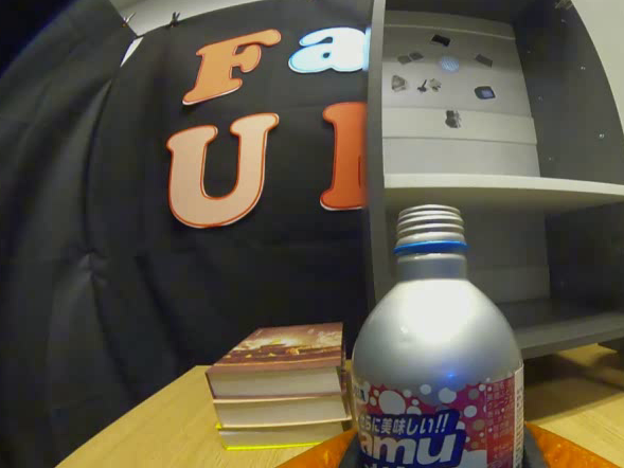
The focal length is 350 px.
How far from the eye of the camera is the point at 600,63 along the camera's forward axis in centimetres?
34.0

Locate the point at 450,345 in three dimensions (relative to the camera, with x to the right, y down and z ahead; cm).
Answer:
(3.6, 3.5, 8.3)

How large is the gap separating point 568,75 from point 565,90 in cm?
3.7

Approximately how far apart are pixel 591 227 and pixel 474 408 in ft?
1.664

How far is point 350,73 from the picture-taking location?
0.834 meters

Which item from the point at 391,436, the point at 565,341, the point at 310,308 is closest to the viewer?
the point at 391,436

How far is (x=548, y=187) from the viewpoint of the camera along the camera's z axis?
0.307m

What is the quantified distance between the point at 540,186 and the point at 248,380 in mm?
430

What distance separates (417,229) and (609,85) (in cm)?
51.4

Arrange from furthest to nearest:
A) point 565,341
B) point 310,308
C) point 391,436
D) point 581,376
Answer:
point 310,308, point 581,376, point 565,341, point 391,436

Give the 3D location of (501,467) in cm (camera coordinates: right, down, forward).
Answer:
(5.1, 8.2, 7.0)

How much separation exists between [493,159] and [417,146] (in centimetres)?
15.4

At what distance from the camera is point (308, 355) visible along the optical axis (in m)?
0.415

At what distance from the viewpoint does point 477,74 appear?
63.3 cm

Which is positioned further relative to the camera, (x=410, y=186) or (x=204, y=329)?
(x=204, y=329)

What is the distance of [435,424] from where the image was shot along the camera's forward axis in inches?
2.96

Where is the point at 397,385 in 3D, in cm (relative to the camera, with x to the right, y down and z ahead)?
(2.1, 4.7, 8.3)

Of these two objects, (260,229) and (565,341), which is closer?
(565,341)

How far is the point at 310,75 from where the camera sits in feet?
2.792

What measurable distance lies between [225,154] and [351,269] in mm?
462

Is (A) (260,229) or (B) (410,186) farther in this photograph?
(A) (260,229)

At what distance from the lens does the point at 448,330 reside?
0.284 ft

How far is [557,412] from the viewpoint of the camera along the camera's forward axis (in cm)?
30.3
